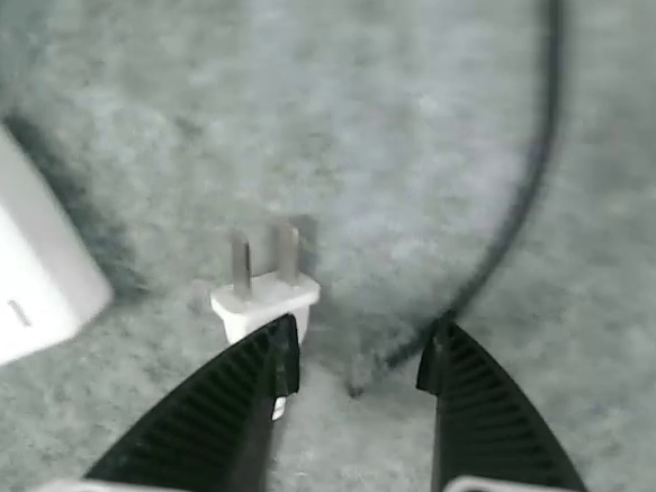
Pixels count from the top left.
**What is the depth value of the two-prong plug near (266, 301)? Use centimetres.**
approximately 13 cm

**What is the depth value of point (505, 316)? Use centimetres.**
approximately 13 cm

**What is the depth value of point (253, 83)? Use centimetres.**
approximately 11 cm

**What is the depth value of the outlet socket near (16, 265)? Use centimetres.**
approximately 10 cm

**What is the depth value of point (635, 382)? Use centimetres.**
approximately 14 cm

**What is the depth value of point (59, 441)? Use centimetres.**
approximately 15 cm

